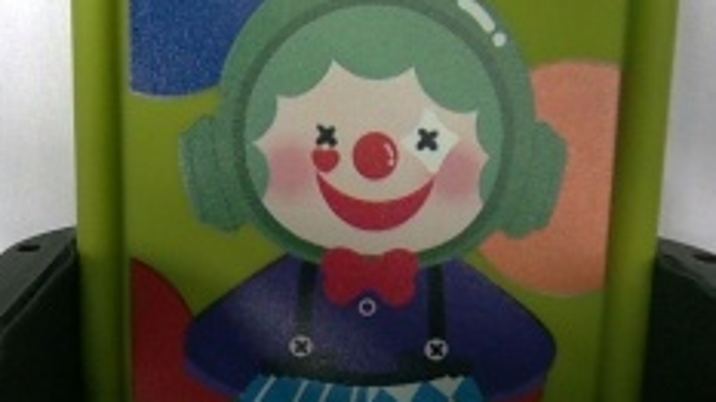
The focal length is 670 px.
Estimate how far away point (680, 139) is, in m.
0.094
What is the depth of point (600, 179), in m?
0.074
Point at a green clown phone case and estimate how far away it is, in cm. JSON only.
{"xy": [376, 13], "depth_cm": 7.2}
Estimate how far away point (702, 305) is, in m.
0.070
